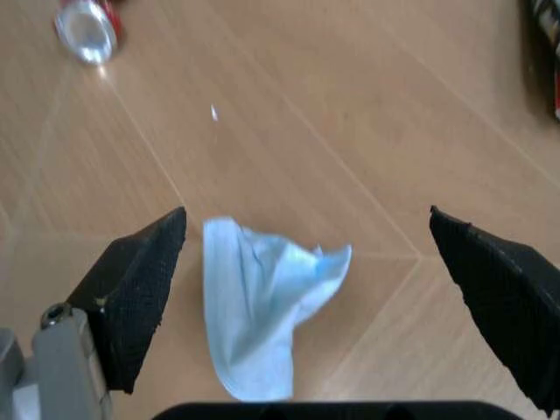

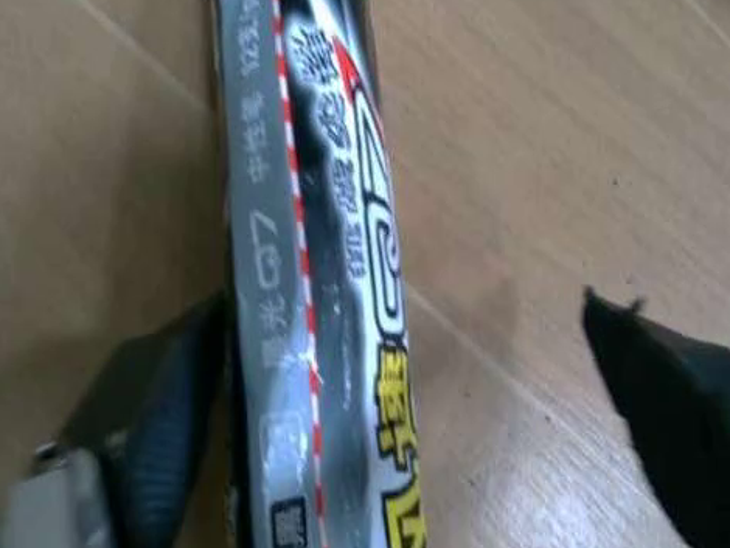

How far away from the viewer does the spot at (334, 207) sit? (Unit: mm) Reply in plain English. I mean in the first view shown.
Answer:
The camera is 283 mm from the spot at (334, 207).
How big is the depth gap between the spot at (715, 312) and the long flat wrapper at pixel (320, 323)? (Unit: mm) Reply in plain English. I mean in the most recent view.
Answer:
The spot at (715, 312) is 86 mm farther back.
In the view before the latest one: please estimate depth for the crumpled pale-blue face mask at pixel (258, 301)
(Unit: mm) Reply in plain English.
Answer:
Around 218 mm.
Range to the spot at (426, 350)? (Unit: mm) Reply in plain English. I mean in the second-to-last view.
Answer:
Looks like 244 mm.
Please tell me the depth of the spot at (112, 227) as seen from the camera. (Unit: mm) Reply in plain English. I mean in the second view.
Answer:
Roughly 130 mm from the viewpoint.
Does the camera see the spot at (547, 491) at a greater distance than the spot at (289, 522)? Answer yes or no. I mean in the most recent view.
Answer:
yes
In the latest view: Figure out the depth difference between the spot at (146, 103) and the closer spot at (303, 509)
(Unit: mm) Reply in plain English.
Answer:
Roughly 48 mm farther from the camera.
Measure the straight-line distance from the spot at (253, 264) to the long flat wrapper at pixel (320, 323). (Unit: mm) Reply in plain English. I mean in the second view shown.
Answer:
Roughly 16 mm.
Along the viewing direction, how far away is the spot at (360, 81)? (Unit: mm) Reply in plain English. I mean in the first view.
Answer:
Approximately 324 mm.
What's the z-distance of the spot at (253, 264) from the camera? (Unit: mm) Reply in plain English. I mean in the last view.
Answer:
Close to 98 mm.
